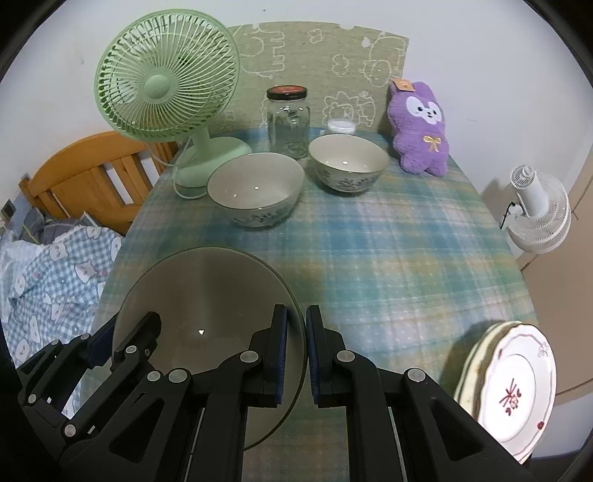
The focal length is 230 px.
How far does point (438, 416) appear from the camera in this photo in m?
0.05

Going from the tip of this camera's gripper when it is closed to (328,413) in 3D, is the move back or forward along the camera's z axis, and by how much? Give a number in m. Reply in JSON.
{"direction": "forward", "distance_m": 0.053}

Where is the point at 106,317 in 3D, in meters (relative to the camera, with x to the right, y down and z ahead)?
(-0.267, 0.090, 0.232)

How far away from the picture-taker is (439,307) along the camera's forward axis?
242 millimetres

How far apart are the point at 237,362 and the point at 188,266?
95 mm

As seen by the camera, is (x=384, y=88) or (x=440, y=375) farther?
(x=384, y=88)

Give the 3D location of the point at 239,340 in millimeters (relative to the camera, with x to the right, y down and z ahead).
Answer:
(-42, 64, 159)

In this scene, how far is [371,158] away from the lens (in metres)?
0.34

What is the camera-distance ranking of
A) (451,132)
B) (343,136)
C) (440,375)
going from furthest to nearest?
(451,132) > (343,136) > (440,375)

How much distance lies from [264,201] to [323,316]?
18.0 cm

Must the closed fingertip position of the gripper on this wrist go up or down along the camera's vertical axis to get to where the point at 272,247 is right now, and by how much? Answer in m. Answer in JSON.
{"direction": "up", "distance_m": 0.045}

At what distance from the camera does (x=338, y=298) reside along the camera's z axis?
0.842ft

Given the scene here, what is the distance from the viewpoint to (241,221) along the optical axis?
0.894 feet

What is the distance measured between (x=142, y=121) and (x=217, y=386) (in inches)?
13.25

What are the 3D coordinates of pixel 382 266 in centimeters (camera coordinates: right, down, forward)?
(11.3, 1.6, 28.0)

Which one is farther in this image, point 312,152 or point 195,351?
point 312,152

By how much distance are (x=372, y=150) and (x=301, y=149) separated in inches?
5.40

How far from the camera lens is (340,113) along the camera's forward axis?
0.46m

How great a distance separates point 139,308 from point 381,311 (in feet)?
0.78

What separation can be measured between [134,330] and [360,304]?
8.81 inches

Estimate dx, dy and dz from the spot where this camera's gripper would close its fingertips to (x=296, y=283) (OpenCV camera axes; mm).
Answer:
(1, -1, 140)

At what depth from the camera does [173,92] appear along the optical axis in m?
0.20

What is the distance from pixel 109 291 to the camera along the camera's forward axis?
25.6 cm

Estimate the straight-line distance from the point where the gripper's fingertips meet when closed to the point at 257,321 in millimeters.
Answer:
34

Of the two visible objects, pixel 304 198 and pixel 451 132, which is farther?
pixel 451 132

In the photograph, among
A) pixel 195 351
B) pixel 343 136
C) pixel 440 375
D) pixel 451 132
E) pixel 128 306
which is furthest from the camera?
pixel 451 132

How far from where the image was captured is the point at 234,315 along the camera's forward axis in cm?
15.7
